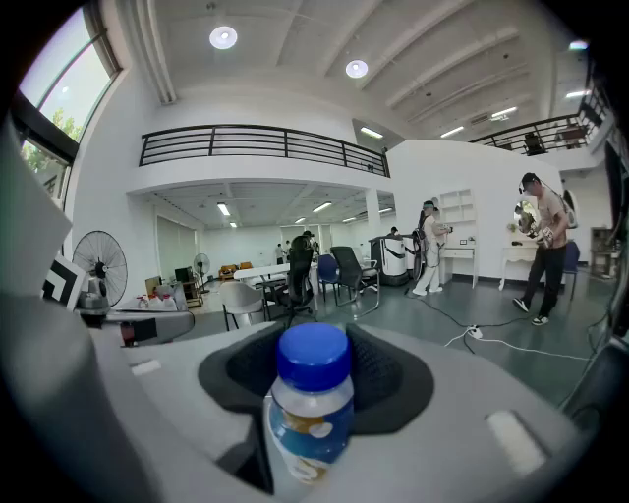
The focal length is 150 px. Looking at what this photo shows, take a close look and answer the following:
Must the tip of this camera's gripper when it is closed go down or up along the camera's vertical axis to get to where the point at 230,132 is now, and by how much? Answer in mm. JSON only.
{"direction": "up", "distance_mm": 2468}

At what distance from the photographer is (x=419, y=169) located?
305.8cm

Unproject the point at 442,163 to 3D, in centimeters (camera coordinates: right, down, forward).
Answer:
(287.5, -199.1, 248.9)

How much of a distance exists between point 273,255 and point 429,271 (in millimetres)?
5995

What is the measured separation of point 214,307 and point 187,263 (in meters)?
2.947

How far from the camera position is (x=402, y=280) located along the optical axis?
285.9 cm

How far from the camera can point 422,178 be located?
303.0 cm

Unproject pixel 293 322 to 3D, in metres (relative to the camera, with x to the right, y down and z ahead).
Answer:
(-0.325, 0.995, 1.908)

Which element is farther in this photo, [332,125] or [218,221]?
[218,221]

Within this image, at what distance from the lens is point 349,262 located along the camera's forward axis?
1988 millimetres

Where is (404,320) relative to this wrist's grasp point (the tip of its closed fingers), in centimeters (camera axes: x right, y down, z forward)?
(110.2, 83.0, 149.5)

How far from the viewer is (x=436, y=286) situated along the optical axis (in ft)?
7.189

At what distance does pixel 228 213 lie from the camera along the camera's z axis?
4083 millimetres

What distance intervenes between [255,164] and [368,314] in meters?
3.170

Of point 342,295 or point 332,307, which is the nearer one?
point 332,307

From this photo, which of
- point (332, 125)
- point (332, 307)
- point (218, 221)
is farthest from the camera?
point (218, 221)

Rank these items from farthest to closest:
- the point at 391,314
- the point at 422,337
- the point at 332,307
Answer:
the point at 332,307 > the point at 391,314 > the point at 422,337

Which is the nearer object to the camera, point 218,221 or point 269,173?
point 269,173

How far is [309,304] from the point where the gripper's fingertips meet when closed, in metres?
2.594

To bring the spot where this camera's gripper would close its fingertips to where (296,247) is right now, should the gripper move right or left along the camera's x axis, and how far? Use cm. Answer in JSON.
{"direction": "left", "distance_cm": 22.7}

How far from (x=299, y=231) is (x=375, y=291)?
4837 millimetres

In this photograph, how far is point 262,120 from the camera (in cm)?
264.6

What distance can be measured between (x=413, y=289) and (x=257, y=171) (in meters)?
3.724

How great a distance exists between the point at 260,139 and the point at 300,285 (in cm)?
303.1

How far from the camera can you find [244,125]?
2.349 metres

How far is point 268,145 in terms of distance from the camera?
105.36 inches

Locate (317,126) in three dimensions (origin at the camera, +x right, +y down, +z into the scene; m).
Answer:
(0.024, -3.274, 3.232)
